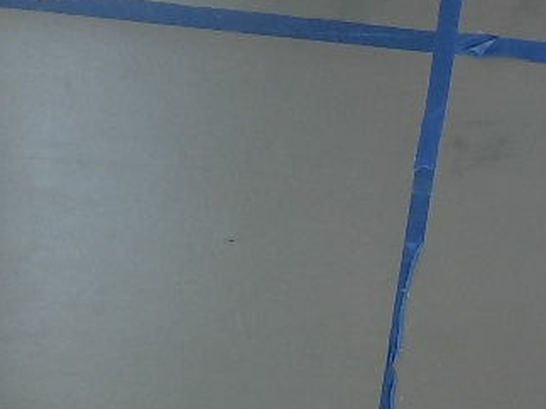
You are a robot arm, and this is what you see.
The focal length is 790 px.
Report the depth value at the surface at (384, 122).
37.6 centimetres
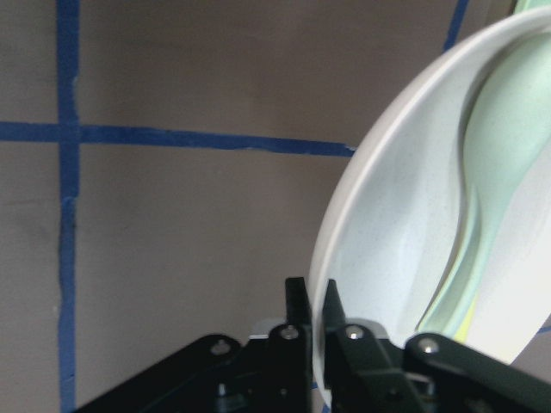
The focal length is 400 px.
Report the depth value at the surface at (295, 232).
30.2 centimetres
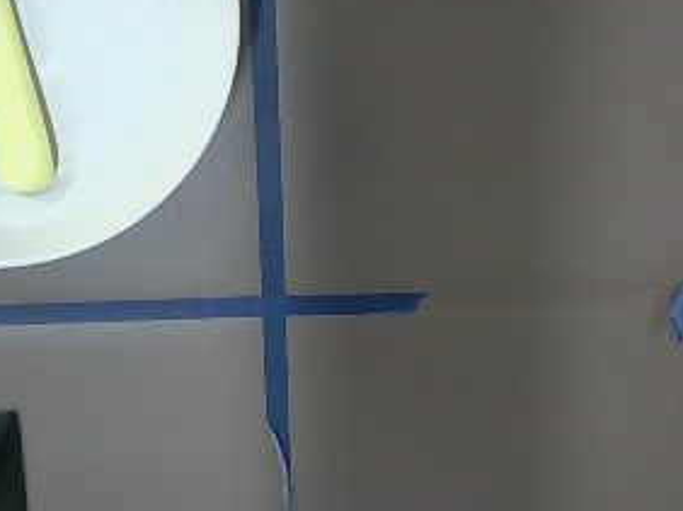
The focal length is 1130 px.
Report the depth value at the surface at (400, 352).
49.0 centimetres
